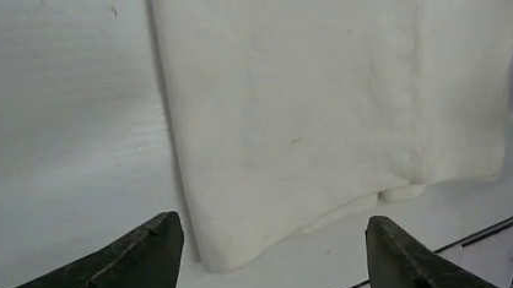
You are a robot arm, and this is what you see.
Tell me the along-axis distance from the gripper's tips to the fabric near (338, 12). Still 13.0 centimeters.
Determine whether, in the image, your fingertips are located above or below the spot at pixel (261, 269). In the image, the fingertips are above the spot at pixel (261, 269).
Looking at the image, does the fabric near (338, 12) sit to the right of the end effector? yes
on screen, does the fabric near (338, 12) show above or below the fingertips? The fabric near (338, 12) appears above the fingertips in the camera image.
